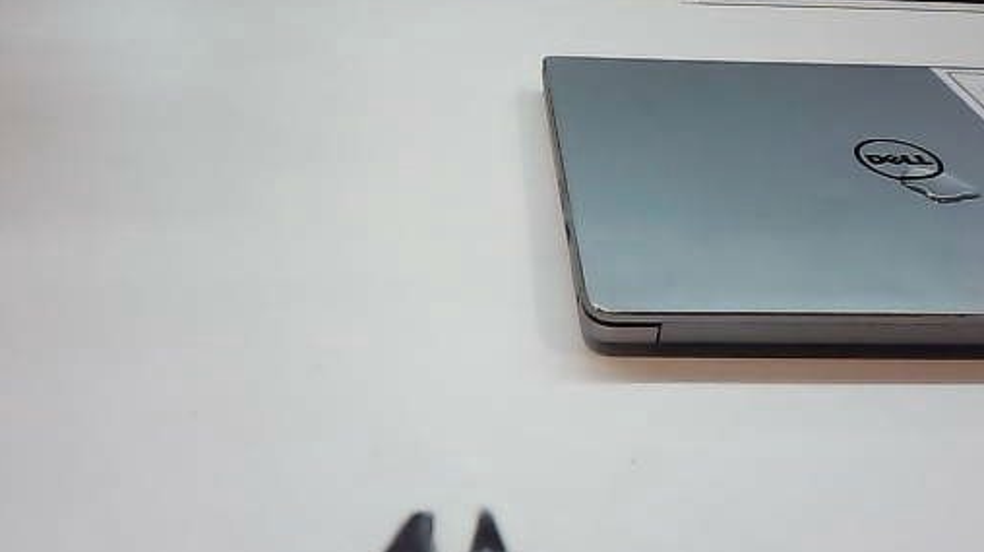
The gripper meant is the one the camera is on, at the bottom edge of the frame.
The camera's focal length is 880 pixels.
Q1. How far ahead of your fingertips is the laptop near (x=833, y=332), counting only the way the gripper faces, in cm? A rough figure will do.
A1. 19 cm

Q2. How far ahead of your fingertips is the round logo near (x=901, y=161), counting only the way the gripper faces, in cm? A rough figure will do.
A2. 31 cm

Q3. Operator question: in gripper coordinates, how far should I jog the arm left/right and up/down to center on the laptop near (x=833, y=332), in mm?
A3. 115 mm right, 121 mm down

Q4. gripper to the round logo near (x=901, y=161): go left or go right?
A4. right

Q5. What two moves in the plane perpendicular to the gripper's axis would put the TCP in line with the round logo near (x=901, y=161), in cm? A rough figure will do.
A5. 18 cm right, 11 cm down

